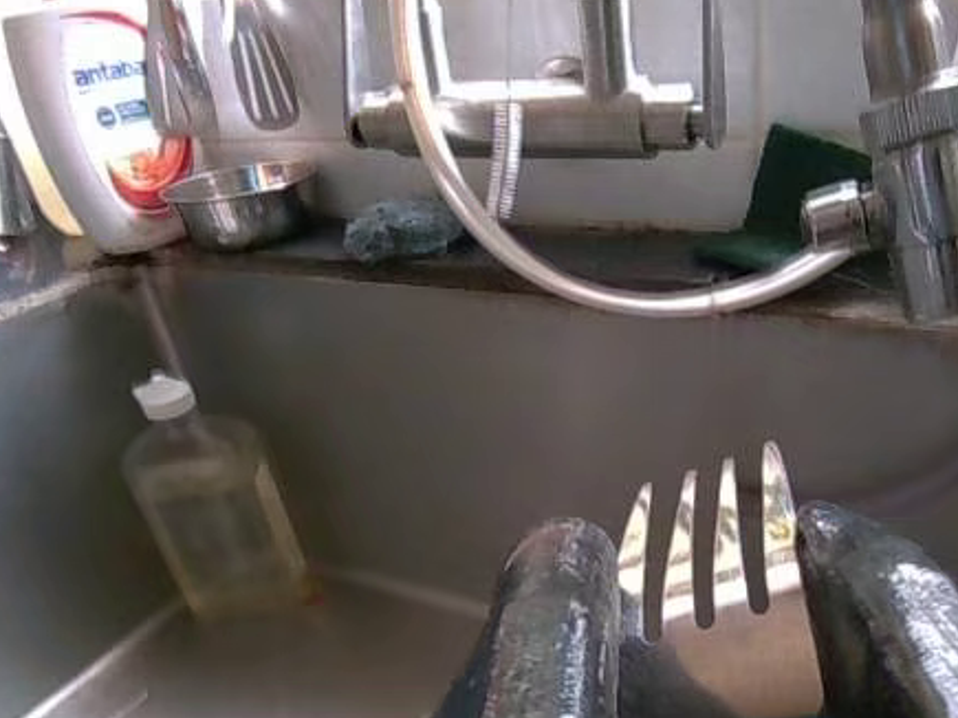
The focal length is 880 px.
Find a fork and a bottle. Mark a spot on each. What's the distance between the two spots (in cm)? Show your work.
Fork: pixel (721, 699), depth ≈ 9.4 cm
Bottle: pixel (197, 468), depth ≈ 53.7 cm
Offset in the image plane ≈ 26.4 cm
Depth offset = 53.7 − 9.4 = 44.3 cm
Distance = √(offset in the image plane² + depth offset²) = √(26.4² + 44.3²) = 51.6 cm
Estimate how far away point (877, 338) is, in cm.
35.9
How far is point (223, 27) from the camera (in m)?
0.485
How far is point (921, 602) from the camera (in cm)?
7.3
